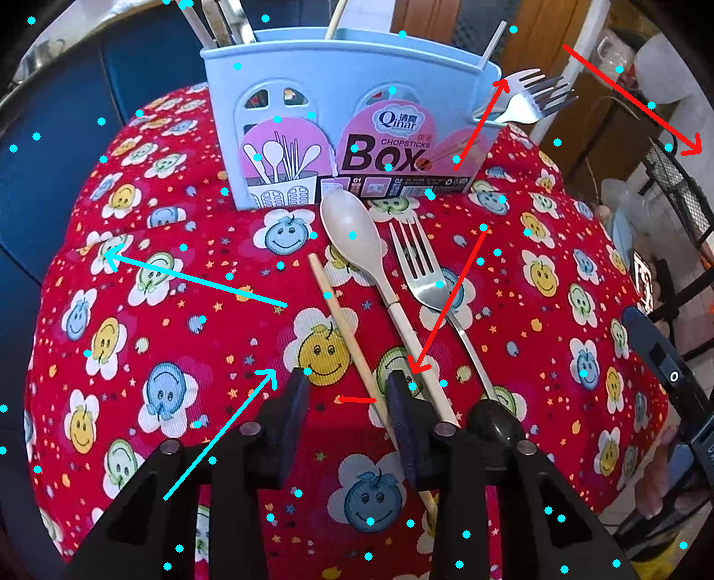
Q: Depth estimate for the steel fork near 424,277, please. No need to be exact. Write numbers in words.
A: Fifteen centimetres.
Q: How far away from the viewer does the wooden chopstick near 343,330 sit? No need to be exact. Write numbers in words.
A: Thirteen centimetres.
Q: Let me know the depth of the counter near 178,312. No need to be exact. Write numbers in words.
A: Thirteen centimetres.
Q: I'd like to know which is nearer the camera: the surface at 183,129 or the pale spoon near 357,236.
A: The pale spoon near 357,236.
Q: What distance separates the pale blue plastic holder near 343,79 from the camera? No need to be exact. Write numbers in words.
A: Ten centimetres.
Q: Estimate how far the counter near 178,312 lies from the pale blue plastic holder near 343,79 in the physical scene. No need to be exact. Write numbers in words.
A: Fifteen centimetres.
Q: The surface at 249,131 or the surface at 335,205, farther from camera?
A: The surface at 335,205.
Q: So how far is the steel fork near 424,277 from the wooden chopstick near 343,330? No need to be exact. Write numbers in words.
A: Six centimetres.
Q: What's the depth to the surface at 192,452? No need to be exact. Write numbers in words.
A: Seven centimetres.
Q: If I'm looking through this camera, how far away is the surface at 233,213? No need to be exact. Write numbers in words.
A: Sixteen centimetres.
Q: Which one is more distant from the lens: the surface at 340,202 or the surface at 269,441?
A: The surface at 340,202.
